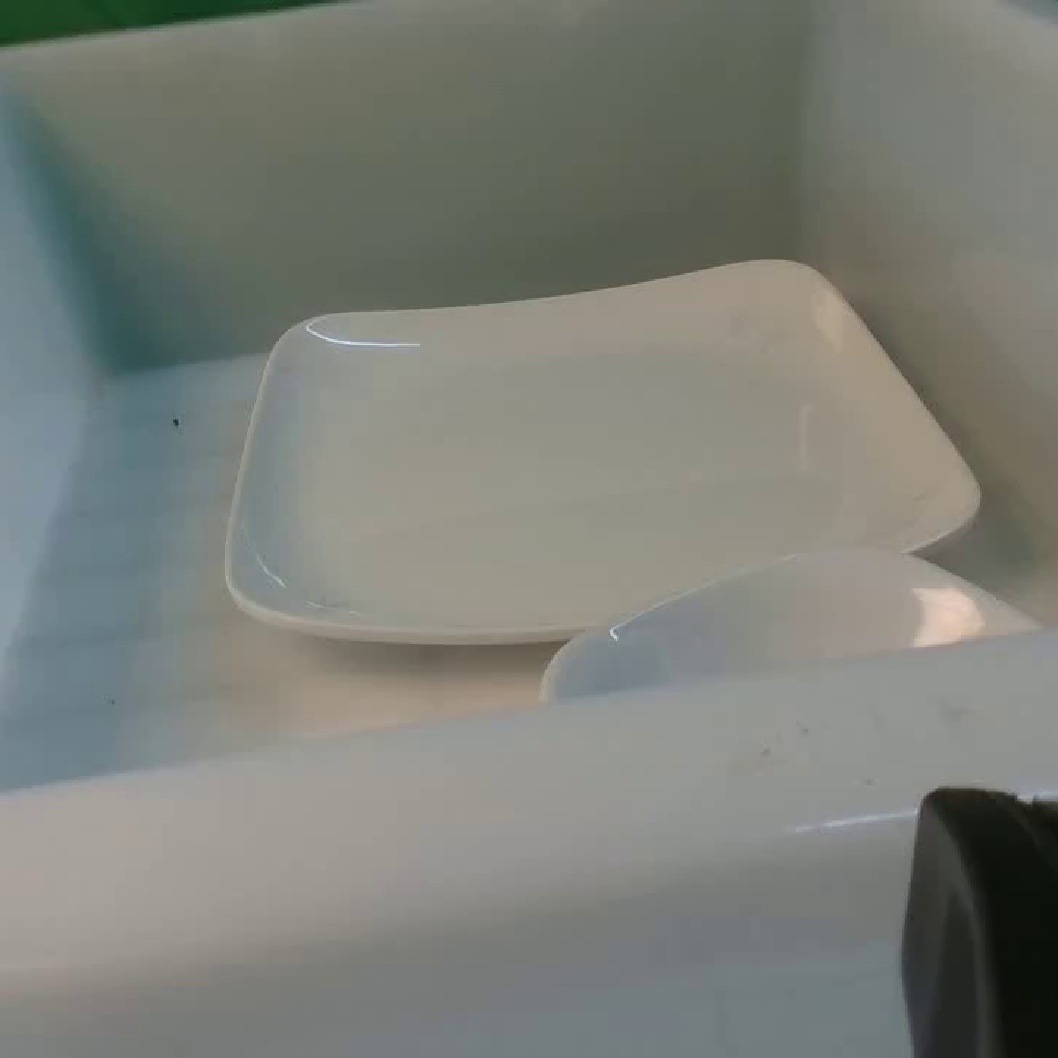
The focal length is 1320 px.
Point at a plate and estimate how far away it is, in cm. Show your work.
Position in the image: (523, 460)
Opposite edges: (233, 504), (928, 415)
Apparent size = sqrt((928 - 233)^2 + (504 - 415)^2) = 701 px
Real size: about 23.3 cm
Depth = focal length * real size / apparent size = 1320 * 23.3 / 701 = 43.9 cm
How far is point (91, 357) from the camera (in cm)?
58.0
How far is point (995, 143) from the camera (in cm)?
43.3
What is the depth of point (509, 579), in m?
0.41
